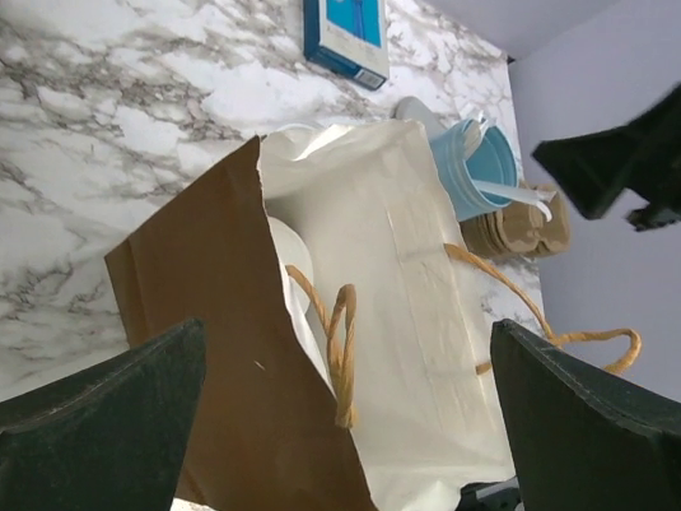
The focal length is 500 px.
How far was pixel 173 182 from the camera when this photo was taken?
0.477m

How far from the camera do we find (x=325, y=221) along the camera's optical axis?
0.376 meters

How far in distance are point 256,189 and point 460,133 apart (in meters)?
0.351

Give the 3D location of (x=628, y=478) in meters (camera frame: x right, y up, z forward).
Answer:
(0.042, -0.032, 0.068)

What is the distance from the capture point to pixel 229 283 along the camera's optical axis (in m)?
0.261

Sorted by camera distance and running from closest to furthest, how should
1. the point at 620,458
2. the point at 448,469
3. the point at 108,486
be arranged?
the point at 620,458 → the point at 108,486 → the point at 448,469

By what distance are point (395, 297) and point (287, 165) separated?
12.2 centimetres

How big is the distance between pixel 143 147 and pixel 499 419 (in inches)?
15.00

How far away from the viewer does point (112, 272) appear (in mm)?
415

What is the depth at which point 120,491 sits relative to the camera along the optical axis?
0.098 m

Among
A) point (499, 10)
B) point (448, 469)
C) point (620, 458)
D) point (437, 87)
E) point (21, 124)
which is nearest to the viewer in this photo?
point (620, 458)

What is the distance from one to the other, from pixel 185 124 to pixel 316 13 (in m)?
0.233

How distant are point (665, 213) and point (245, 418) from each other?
304 mm

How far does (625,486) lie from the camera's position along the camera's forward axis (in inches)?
2.72

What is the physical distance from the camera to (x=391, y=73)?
717 millimetres

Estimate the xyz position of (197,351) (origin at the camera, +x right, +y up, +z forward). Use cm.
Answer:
(-4.0, -2.7, 14.2)

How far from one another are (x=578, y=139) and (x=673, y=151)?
0.211 ft

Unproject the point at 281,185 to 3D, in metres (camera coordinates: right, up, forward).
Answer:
(-0.036, 0.044, 0.317)

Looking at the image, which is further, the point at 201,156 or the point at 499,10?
the point at 499,10

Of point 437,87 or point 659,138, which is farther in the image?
point 437,87

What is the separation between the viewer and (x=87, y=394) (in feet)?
0.300

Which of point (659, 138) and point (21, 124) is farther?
point (21, 124)

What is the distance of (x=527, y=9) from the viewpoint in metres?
0.846
